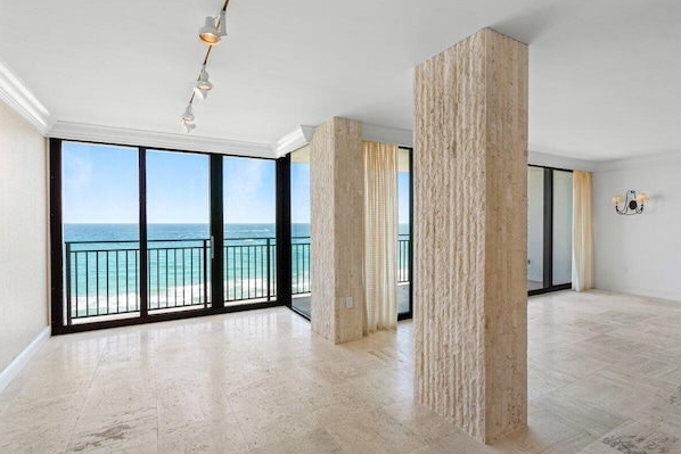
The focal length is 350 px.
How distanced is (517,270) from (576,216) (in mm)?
5817

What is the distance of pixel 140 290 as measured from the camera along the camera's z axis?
4.58 meters

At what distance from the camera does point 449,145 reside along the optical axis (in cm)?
227

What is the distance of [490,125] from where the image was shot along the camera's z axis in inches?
80.7

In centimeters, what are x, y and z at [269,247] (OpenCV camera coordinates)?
(-117, 33, 575)

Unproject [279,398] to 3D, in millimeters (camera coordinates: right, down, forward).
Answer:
(-463, 1306, 2674)

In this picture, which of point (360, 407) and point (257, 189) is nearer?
point (360, 407)

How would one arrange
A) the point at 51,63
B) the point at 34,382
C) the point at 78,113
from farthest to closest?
the point at 78,113 → the point at 34,382 → the point at 51,63

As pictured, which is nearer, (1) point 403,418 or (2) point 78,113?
(1) point 403,418

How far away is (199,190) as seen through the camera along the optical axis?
519 centimetres

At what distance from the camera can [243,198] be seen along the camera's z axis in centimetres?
554

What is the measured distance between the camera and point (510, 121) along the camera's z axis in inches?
84.1

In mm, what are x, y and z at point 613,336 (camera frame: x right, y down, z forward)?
(3187, 1274, 4106)

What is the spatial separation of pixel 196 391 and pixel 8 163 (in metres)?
2.54

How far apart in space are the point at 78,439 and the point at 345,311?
246 cm

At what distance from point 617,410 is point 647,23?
2.53 meters

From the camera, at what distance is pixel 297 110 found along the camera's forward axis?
3608mm

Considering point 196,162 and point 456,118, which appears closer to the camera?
point 456,118

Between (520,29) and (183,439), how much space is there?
3200 millimetres

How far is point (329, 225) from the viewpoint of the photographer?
3937 millimetres

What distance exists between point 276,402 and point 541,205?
6.63 meters

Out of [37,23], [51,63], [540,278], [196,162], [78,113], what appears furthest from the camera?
[540,278]

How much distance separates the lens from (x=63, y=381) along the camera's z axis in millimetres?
2965
